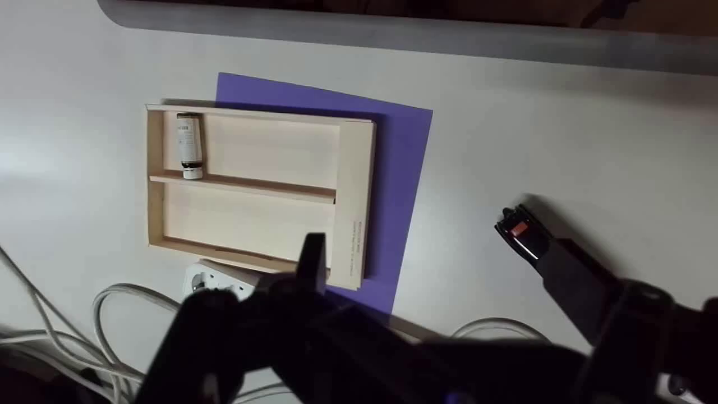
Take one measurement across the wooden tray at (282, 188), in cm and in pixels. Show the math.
True span: about 18.3 cm
Edges: (249, 268), (261, 112)
Span in the image = sqrt((261 - 249)^2 + (268 - 112)^2) = 156 px
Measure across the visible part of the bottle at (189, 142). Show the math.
True span: about 7.8 cm
Edges: (188, 113), (191, 179)
Span in the image = sqrt((191 - 188)^2 + (179 - 113)^2) = 66 px
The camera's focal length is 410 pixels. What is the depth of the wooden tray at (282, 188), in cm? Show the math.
Distance = focal length * true span / span in the image = 410 * 18.3 / 156 = 48.1 cm
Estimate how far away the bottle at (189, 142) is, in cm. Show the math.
Distance = focal length * true span / span in the image = 410 * 7.8 / 66 = 48.5 cm
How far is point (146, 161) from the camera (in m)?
0.51
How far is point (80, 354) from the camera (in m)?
0.62
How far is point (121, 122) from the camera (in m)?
0.53
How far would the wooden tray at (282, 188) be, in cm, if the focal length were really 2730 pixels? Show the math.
Distance = focal length * true span / span in the image = 2730 * 18.3 / 156 = 320.2 cm
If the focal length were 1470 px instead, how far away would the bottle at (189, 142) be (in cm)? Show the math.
Distance = focal length * true span / span in the image = 1470 * 7.8 / 66 = 173.7 cm
